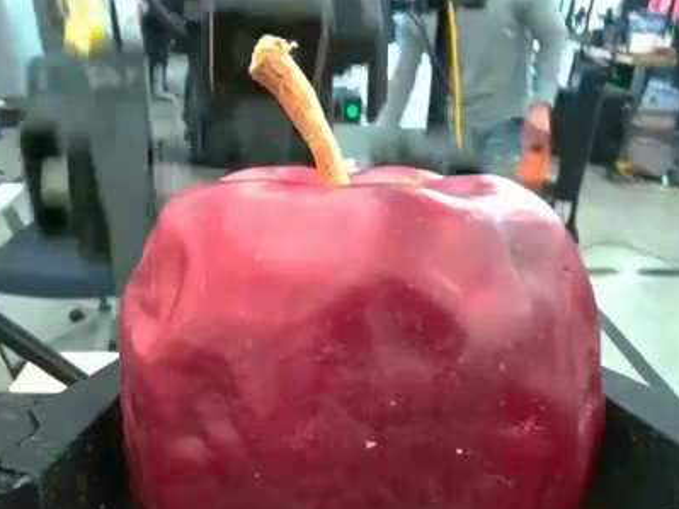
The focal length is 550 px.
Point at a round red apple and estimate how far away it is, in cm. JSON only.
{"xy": [361, 366], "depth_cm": 6.7}
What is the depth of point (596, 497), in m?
0.083
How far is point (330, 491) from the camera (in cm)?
6.9
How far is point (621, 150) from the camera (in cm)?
415.2
